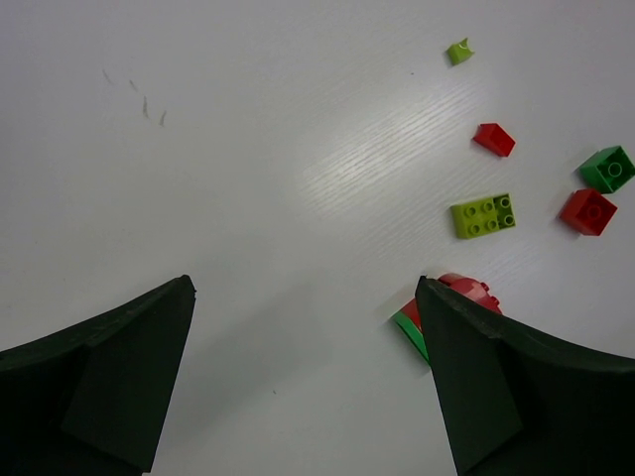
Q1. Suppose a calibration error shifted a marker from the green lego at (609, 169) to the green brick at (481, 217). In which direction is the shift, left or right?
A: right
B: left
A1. B

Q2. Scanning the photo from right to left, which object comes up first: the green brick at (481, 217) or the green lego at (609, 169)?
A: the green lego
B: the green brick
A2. A

